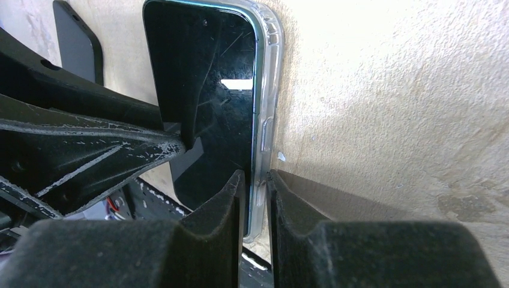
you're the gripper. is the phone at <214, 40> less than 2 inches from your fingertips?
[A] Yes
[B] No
B
